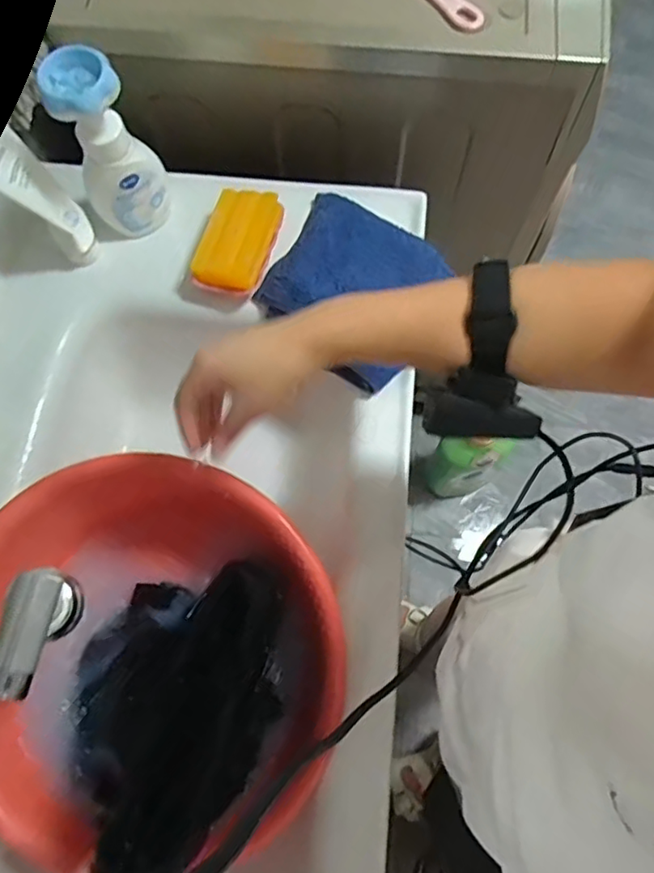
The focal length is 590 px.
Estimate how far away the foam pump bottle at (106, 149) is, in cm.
60.7
